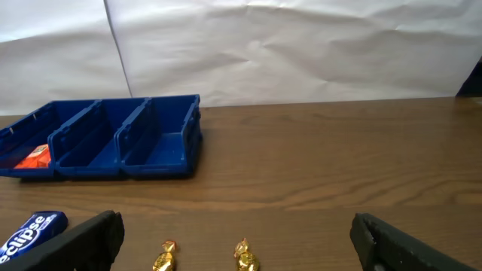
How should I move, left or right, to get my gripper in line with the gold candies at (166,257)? left
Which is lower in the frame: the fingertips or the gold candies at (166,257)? the gold candies at (166,257)
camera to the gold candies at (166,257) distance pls roughly 24.9 centimetres
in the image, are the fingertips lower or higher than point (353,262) higher
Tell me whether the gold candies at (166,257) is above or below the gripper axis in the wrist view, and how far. 15.1 centimetres down
